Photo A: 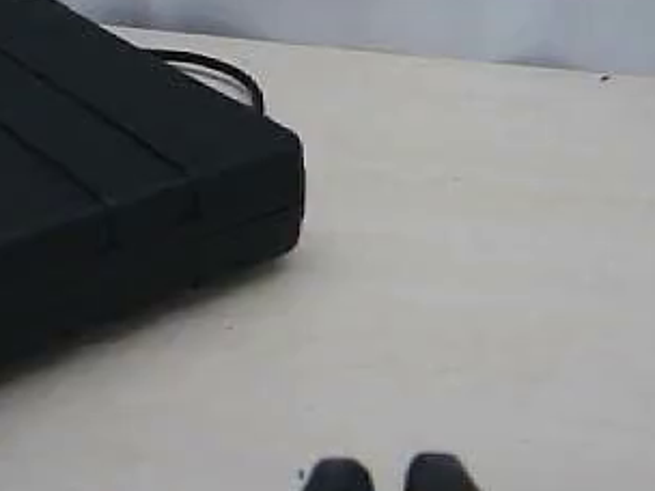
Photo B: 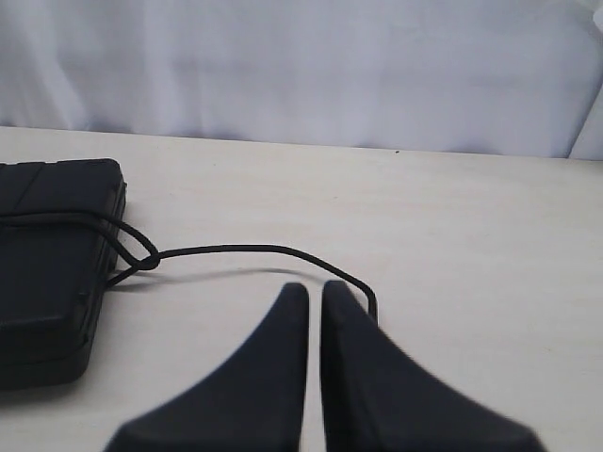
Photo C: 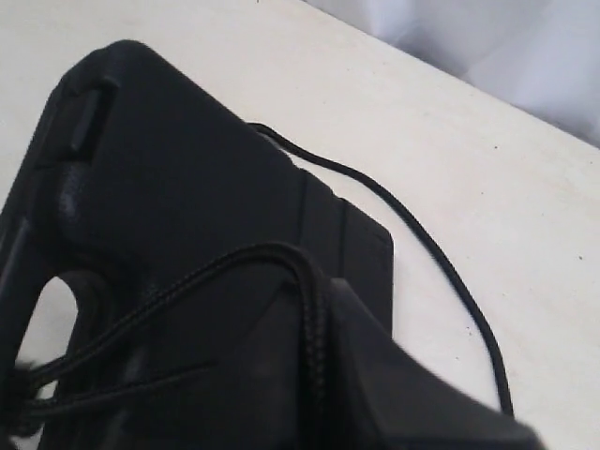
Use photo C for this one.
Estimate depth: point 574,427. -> about 11.1 inches
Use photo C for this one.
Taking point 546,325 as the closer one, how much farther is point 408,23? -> about 3.9 inches
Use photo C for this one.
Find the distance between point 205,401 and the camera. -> about 2.5 inches
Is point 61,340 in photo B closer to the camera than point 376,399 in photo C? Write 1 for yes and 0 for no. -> 0
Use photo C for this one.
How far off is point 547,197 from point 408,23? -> about 7.4 inches
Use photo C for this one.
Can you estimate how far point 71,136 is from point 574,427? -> about 12.4 inches
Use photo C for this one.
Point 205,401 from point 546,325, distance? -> about 12.1 inches
